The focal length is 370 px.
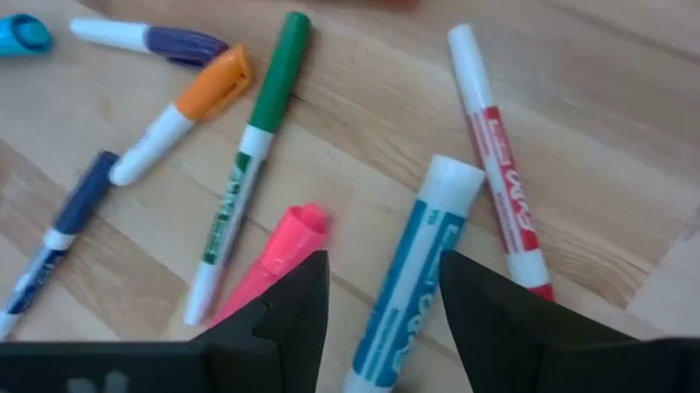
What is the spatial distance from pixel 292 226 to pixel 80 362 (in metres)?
0.099

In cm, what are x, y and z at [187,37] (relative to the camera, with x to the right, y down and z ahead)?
(-6.8, -6.7, 15.2)

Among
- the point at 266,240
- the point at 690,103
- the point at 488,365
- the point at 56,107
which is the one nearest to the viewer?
the point at 488,365

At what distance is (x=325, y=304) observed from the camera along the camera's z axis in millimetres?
96

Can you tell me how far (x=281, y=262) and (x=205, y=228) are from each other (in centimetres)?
4.8

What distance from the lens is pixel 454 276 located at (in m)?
0.093

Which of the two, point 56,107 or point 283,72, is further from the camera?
point 56,107

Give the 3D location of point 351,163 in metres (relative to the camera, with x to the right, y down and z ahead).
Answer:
(0.000, -0.013, 0.143)

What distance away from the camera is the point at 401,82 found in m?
0.137

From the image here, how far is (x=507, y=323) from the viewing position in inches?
2.71

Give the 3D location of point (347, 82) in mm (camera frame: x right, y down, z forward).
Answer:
(-1, -45, 143)

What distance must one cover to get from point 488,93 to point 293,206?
0.084 metres

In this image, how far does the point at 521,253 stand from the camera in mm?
117

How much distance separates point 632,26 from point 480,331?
110mm

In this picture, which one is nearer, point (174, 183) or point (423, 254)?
point (423, 254)

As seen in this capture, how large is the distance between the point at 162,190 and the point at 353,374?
11.8cm

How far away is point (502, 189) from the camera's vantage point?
119 mm

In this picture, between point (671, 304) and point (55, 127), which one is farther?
point (55, 127)

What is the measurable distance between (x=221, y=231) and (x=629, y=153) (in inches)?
5.86

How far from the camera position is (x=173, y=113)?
0.505 ft

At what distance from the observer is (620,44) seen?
4.60 inches

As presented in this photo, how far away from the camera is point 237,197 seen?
0.147m

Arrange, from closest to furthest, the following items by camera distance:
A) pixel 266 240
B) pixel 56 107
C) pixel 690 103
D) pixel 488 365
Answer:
pixel 488 365 < pixel 690 103 < pixel 266 240 < pixel 56 107
